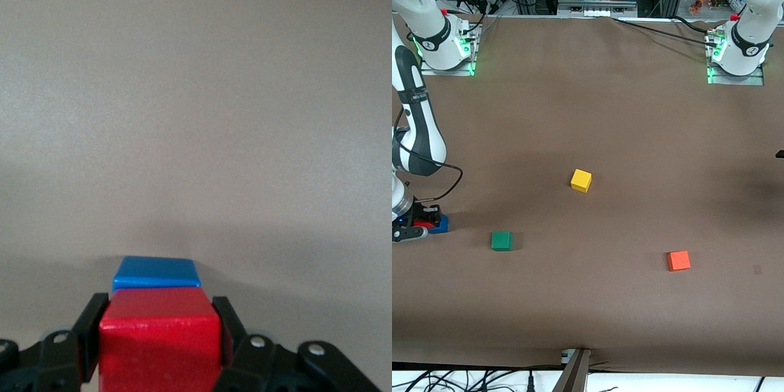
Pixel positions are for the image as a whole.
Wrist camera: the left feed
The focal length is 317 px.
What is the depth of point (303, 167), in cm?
22.7
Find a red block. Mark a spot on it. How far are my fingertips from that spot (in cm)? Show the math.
Where the fingertips would meet: pixel (164, 312), depth ≈ 16.4 cm
Red block: pixel (158, 337), depth ≈ 13.2 cm
Ahead = object depth − fingertip depth = 13.2 − 16.4 = -3.2 cm
Right of the fingertips ≈ -0.1 cm
Down from the fingertips ≈ -0.1 cm
Straight-line distance = √(ahead² + right² + down²) = √((-3.2)² + (-0.1)² + (-0.1)²) = 3.2 cm
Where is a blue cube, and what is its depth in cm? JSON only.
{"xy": [156, 272], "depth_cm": 18.8}
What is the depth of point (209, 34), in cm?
21.8
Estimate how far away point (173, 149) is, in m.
0.221
